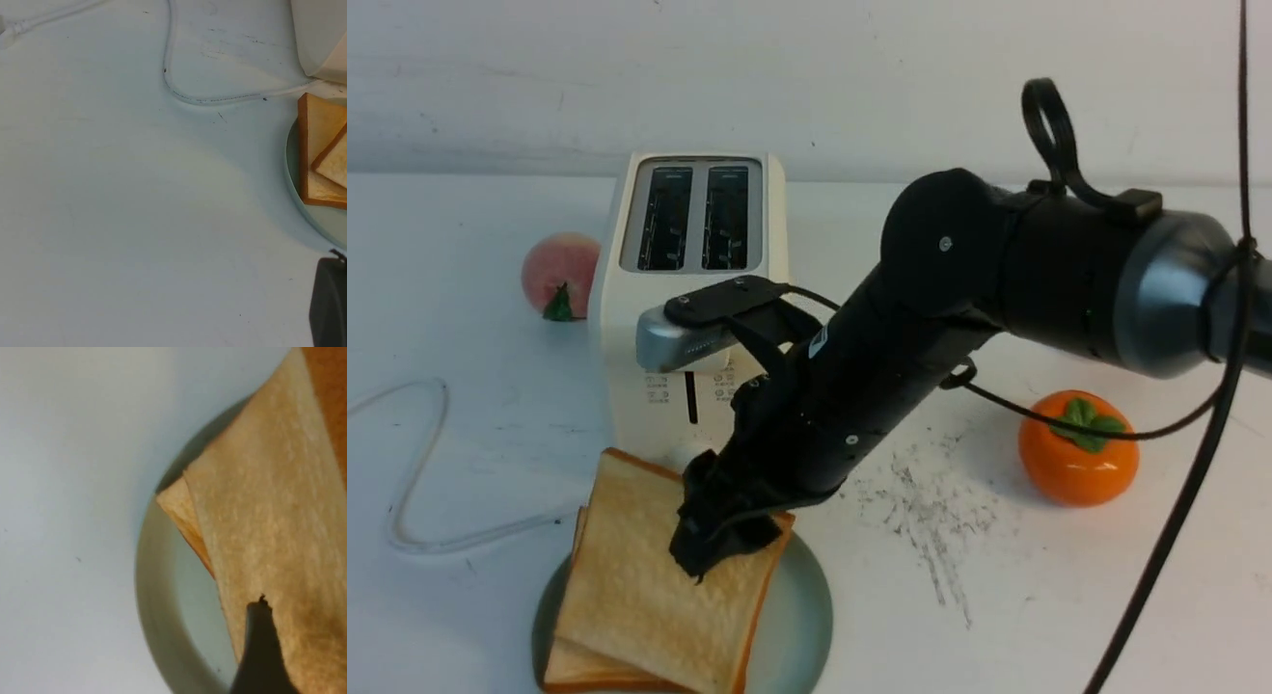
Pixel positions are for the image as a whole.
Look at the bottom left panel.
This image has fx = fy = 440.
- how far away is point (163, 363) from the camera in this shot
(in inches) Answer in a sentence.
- The distance between the lens and point (163, 363) is 10.1 in.
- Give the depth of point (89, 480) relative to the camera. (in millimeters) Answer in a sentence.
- Point (89, 480) is at a depth of 269 mm.
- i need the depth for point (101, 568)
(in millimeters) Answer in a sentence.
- The camera is separated from point (101, 568) by 261 mm.
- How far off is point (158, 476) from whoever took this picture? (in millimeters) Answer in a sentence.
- Point (158, 476) sits 252 mm from the camera.
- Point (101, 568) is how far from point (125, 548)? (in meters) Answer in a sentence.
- Point (125, 548) and point (101, 568) are 0.020 m apart.
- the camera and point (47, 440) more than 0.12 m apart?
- Yes.
